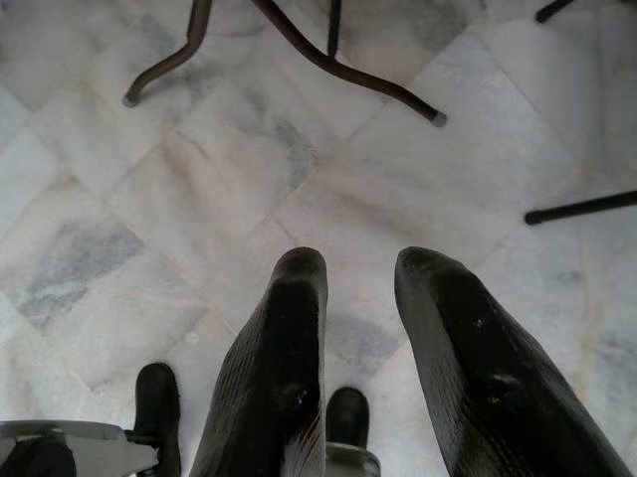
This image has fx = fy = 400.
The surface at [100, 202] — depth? The surface at [100, 202] appears at a camera distance of 76.7 cm.
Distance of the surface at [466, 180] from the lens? The estimated depth of the surface at [466, 180] from the camera is 70.2 cm.
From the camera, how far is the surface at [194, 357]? Along the camera's viewing axis, the surface at [194, 357] is 67.6 cm out.
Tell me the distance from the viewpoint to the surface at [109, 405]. In this image, the depth of the surface at [109, 405] is roughly 67.2 cm.
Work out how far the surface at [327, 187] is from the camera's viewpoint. The surface at [327, 187] is at a depth of 72.3 cm.
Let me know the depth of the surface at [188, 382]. The estimated depth of the surface at [188, 382] from the camera is 66.7 cm.
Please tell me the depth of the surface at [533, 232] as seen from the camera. The surface at [533, 232] lies at roughly 67.4 cm from the camera.
